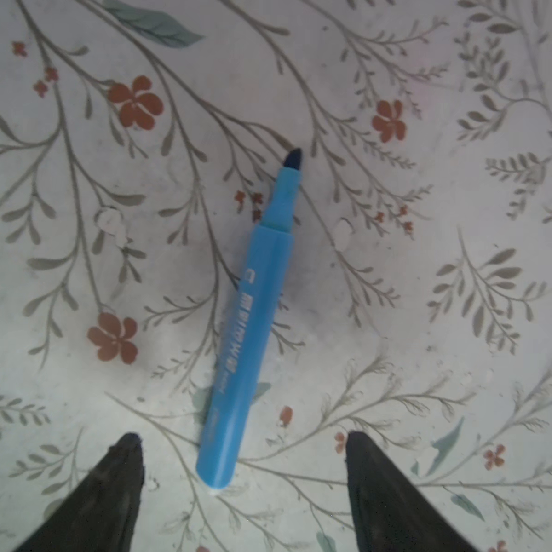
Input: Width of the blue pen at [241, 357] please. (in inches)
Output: 0.6 inches
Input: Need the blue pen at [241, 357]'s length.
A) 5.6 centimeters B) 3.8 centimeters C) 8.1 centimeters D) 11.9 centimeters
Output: D
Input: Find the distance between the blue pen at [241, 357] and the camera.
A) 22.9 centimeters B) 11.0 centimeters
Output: B
